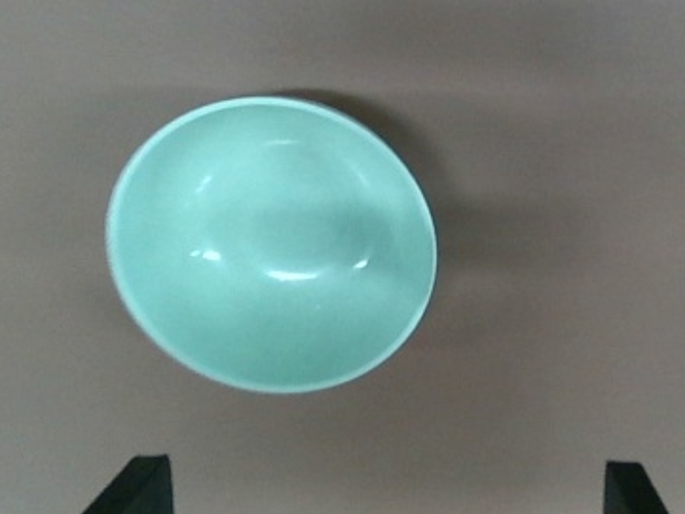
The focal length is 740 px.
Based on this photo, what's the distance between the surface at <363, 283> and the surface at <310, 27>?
Looks like 4.7 in.
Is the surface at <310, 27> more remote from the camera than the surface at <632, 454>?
No
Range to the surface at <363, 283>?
It's roughly 13.9 in from the lens.
